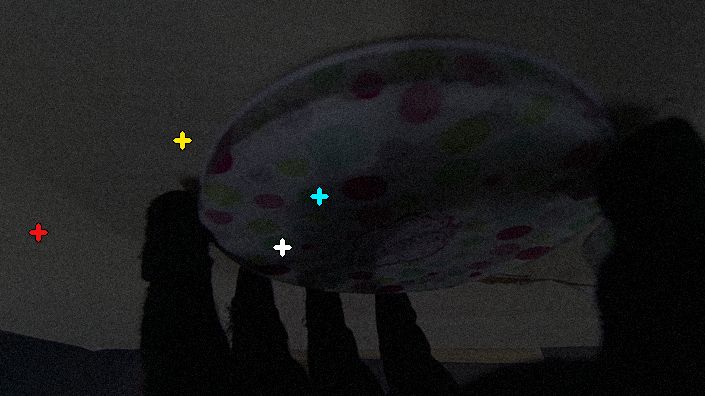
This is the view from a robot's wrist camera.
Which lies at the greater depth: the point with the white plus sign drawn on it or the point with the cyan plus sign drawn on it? point with the white plus sign drawn on it
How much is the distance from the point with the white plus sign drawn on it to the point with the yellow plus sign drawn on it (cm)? 4.2
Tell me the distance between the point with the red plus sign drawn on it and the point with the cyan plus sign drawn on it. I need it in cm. 14.5
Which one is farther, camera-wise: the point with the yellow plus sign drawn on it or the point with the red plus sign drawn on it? point with the red plus sign drawn on it
